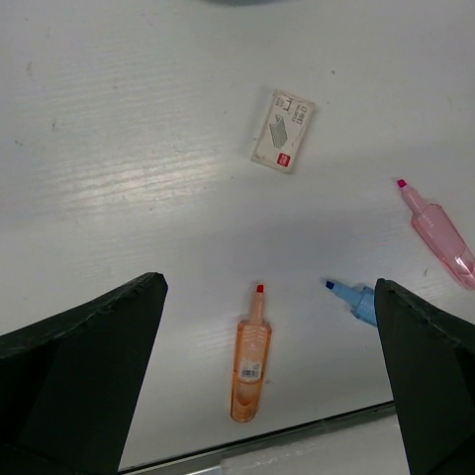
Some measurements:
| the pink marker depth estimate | 12 inches |
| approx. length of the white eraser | 2 inches |
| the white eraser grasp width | 1 inch |
